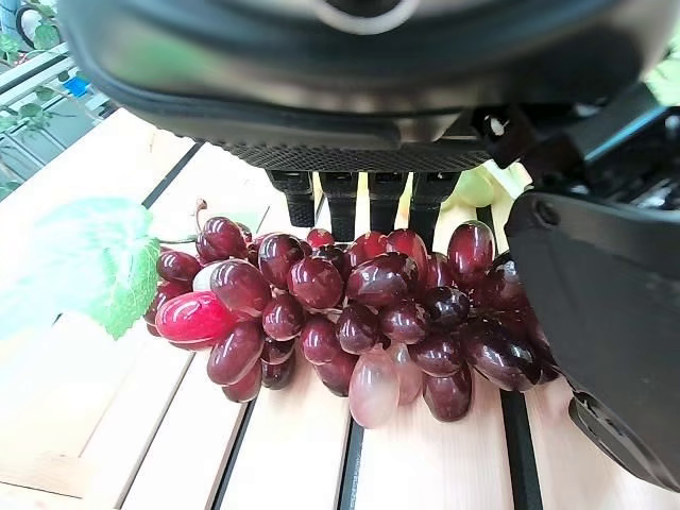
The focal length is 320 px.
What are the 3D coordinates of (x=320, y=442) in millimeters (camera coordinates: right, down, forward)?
(-16, 76, 141)

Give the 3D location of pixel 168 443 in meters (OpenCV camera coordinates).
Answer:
(-0.088, 0.082, 0.150)

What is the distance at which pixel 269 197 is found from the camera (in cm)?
26.3

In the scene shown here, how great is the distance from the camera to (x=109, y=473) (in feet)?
0.478

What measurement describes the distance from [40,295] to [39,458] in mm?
85

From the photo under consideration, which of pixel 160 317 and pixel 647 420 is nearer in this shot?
pixel 647 420

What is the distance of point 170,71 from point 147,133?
14.03 inches

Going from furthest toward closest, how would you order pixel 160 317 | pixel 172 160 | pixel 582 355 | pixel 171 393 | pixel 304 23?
pixel 172 160
pixel 171 393
pixel 160 317
pixel 582 355
pixel 304 23

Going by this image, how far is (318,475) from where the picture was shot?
5.27 inches

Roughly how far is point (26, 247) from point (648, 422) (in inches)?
8.92

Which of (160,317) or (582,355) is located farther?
(160,317)

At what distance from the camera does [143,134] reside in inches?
12.94

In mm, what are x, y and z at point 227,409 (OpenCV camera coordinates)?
(-63, 69, 157)

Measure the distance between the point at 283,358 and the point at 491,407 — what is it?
0.089m

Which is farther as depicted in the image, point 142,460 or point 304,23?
point 142,460

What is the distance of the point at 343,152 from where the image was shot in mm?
79

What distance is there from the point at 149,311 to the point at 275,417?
0.239 ft

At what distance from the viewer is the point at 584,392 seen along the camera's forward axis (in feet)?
0.242

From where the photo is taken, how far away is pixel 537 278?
0.067 m

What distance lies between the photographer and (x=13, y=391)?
18.2 centimetres

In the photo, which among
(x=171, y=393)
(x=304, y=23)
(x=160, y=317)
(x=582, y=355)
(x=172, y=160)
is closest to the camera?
(x=304, y=23)

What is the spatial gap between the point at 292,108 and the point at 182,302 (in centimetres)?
8.9

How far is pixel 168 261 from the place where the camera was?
0.443ft
